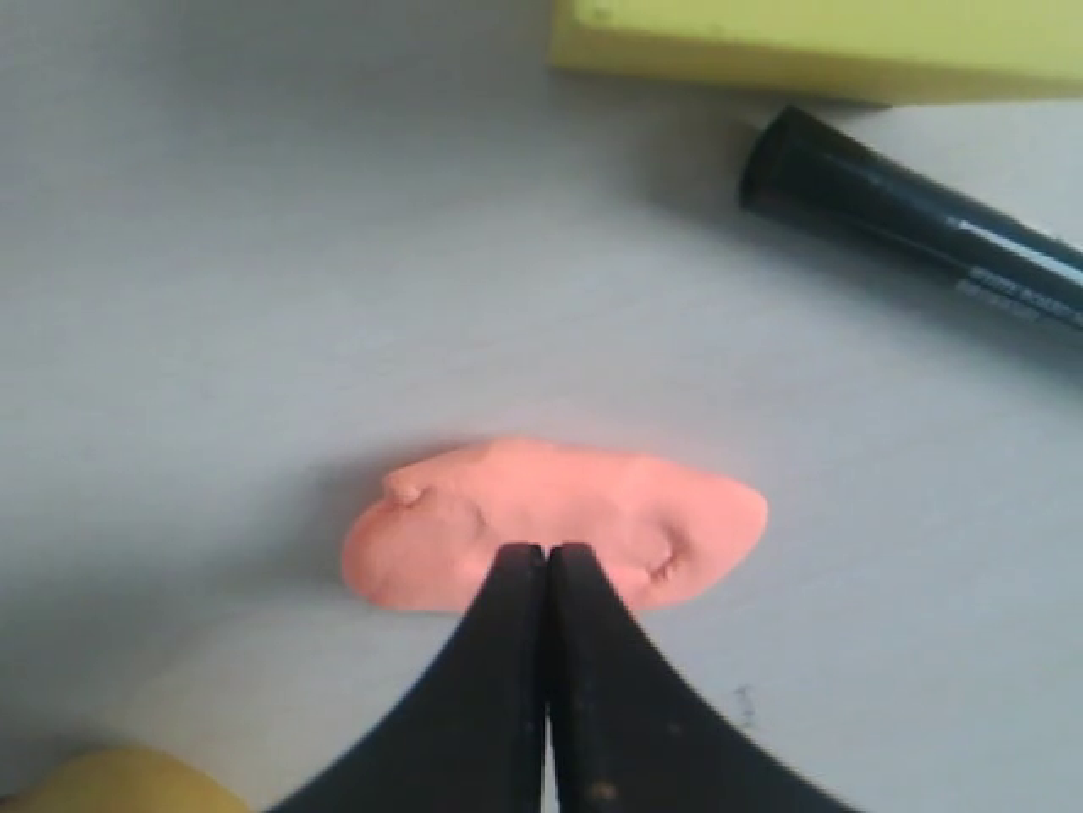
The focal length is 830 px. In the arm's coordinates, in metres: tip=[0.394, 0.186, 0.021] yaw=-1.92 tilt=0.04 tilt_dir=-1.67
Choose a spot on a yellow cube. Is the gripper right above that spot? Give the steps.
Yellow cube: at (889, 51)
Spot straight below the gripper: (540, 517)
Offset right in the image ~ 0.030 m
Offset up in the image ~ 0.075 m
Image right, in the arm's axes = (cos(yaw), sin(yaw)) = (cos(-1.92), sin(-1.92)) = (-0.342, -0.940)
Image up, in the arm's axes = (-sin(yaw), cos(yaw)) = (0.940, -0.342)
Move = offset right * image right + offset up * image up = 0.030 * (-0.342, -0.940) + 0.075 * (0.940, -0.342) = (0.060, -0.054) m
New position = tip + move = (0.394, 0.186) + (0.060, -0.054) = (0.454, 0.132) m
Length of the move = sqrt(0.060**2 + (-0.054)**2) = 0.081 m
Lined up (within 0.02 m)? 0.081 >= 0.02, so no
